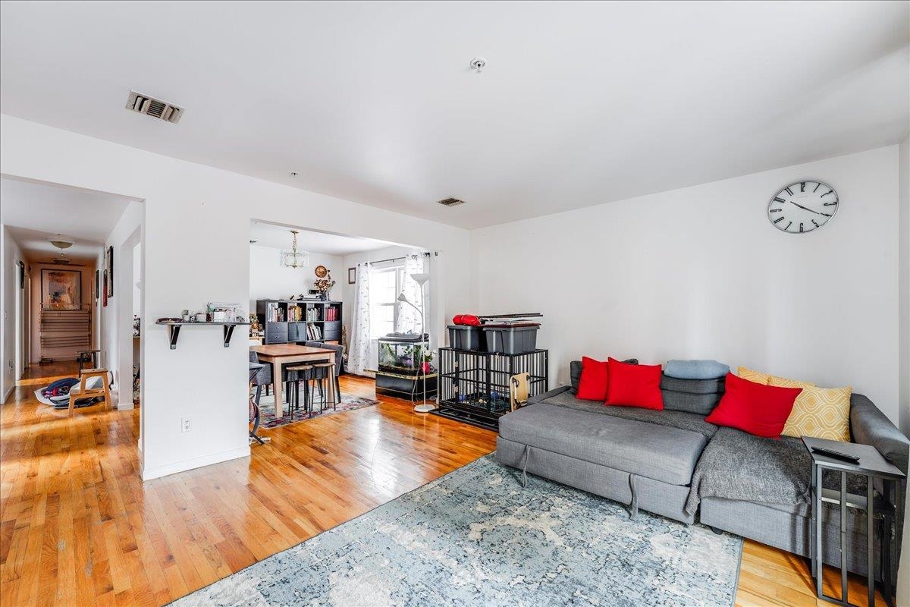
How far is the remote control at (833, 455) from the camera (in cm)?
174.8
